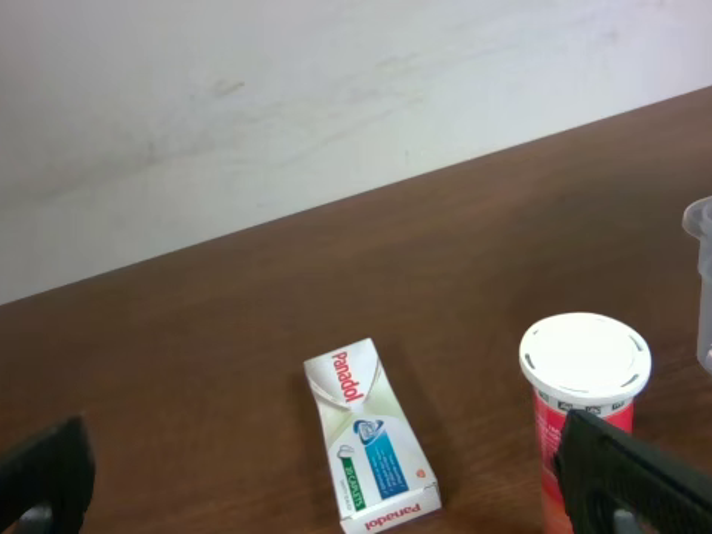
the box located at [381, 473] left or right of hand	Right
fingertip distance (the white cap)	93 millimeters
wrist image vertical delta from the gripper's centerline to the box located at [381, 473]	Down 133 millimeters
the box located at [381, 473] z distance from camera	249 millimeters
